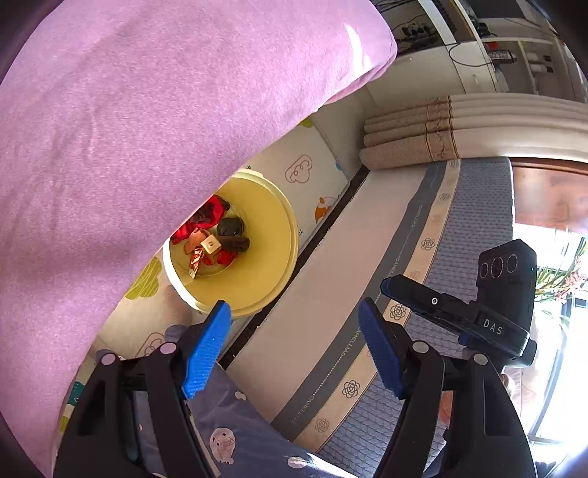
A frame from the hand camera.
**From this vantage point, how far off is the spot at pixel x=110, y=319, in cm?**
46 cm

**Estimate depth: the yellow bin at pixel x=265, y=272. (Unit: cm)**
53 cm

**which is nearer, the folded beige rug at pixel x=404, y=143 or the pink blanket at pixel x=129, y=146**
The pink blanket

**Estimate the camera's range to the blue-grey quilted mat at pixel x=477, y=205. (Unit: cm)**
47 cm

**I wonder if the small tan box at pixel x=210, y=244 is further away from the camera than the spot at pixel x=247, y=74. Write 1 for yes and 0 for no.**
1

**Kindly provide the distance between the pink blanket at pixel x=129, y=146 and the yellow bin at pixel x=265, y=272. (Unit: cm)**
45 cm

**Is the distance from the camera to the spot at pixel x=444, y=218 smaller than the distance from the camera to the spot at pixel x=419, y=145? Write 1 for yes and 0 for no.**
1

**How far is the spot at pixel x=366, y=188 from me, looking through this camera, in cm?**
91 cm

